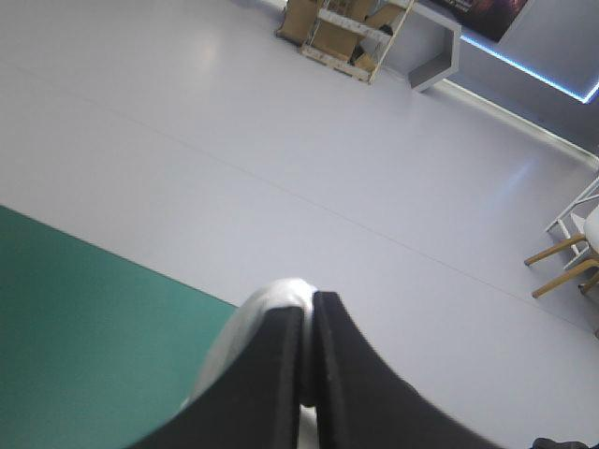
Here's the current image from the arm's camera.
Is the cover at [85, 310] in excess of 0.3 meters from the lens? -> yes
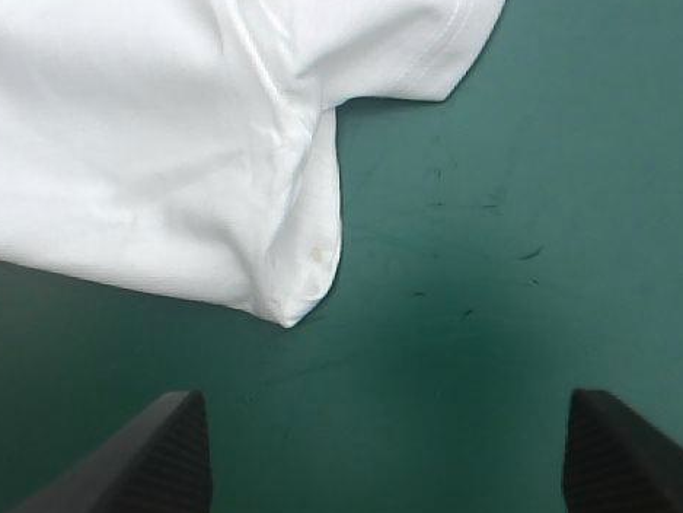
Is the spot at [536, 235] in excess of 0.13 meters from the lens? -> yes
